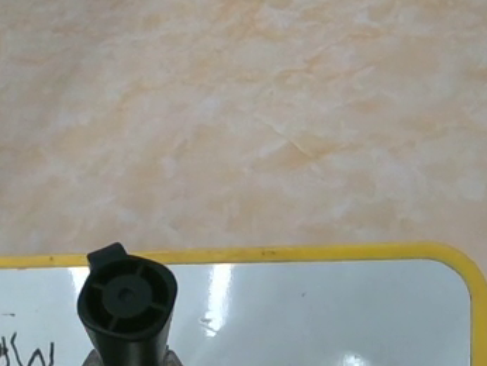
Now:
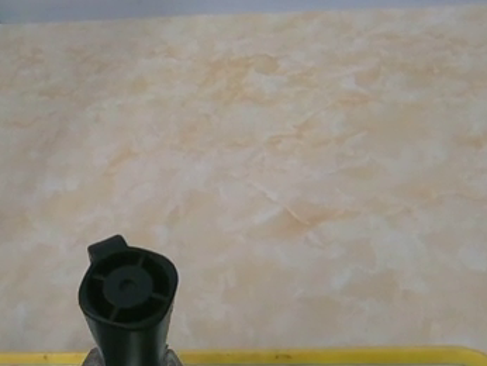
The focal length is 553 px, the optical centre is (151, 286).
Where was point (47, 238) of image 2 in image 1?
[59, 171]
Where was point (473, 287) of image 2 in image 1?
[468, 216]
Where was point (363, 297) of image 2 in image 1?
[361, 226]
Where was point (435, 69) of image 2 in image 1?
[449, 2]
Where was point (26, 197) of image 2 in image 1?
[39, 132]
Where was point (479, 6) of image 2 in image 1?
out of view
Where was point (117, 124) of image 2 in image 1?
[130, 60]
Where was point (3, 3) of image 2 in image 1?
out of view
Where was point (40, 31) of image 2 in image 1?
out of view
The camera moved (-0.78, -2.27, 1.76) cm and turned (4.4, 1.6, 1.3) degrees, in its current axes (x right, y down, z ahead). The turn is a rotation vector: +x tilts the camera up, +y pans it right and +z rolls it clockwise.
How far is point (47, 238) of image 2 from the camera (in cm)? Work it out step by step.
In image 1: (59, 171)
Lens distortion: small
With the camera's turn undone = (59, 171) rotated by (-4.4, -1.6, -1.3) degrees = (42, 216)
Parallax in y = 216 - 238 = -22 px
Pixels from centre = 216 - 286 = -70 px
Depth = (focal length * move down - pixels from centre * move ahead) / parallax = (553 * (-2.27) - (-70) * 1.76) / (-22) = (-1255.31 - (-123.2)) / (-22) = -1132.11 / (-22) = 51.5 cm
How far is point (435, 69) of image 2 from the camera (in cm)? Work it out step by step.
In image 1: (449, 2)
Lens distortion: too large to triangulate
Depth by eye ≈ 44.2 cm
